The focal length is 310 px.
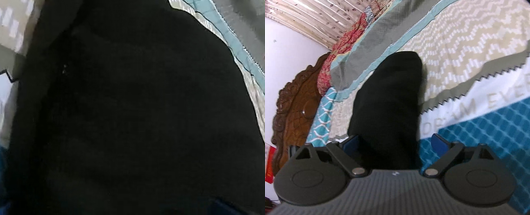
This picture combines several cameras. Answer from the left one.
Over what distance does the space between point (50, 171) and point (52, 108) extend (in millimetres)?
37

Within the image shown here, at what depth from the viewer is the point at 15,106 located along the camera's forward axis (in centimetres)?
15.6

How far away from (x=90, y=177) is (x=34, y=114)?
0.05m

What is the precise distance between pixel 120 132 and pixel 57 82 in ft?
0.15

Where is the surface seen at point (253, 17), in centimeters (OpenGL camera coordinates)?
(32.9, 25.0, -76.3)

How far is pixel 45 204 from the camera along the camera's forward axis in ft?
0.39

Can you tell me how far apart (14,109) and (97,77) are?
48 millimetres

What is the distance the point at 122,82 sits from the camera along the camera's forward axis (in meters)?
0.15

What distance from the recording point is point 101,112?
0.15 meters

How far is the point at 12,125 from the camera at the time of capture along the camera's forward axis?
149 millimetres

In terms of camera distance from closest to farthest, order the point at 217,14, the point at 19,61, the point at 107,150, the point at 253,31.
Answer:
the point at 107,150, the point at 19,61, the point at 217,14, the point at 253,31

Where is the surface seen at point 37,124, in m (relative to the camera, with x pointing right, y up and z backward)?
(-0.049, -0.009, -0.152)

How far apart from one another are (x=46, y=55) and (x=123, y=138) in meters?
0.07

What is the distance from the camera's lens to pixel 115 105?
15.1 centimetres

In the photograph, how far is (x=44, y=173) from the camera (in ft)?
0.42

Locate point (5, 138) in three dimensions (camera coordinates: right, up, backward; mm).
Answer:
(-63, -15, -142)

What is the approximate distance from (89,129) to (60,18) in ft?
0.28

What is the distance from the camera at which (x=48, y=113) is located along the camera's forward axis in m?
0.15

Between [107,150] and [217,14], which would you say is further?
[217,14]

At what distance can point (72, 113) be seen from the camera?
0.487 ft

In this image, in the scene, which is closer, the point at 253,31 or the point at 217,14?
the point at 217,14

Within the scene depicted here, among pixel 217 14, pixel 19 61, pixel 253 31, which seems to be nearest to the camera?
pixel 19 61

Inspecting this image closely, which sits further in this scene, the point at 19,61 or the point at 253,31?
the point at 253,31
